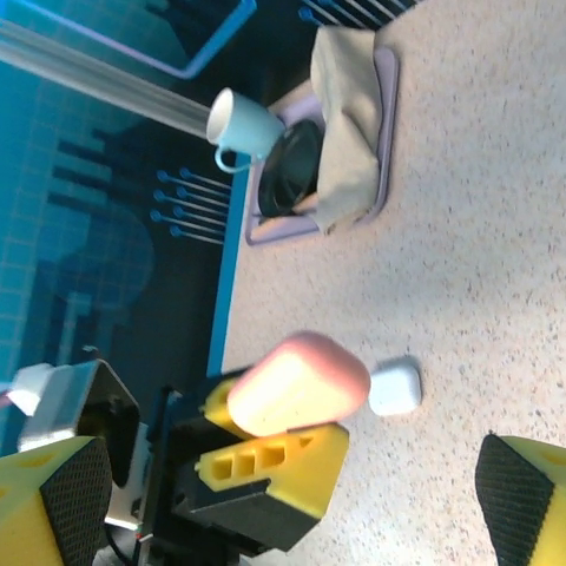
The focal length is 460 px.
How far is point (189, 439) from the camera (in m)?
0.229
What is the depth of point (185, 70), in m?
0.733
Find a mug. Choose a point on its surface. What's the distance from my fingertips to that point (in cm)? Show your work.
Where the fingertips would meet: at (293, 459), depth ≈ 9.3 cm
Mug: at (242, 126), depth ≈ 68.4 cm
Forward = object depth - fingertip depth = 68.4 - 9.3 = 59.1 cm
Right of the fingertips ≈ -6.8 cm
Down from the fingertips ≈ -27.3 cm
Total distance = sqrt(forward^2 + right^2 + down^2) = sqrt(59.1^2 + (-6.8)^2 + (-27.3)^2) = 65.5 cm
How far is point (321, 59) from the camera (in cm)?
56.5
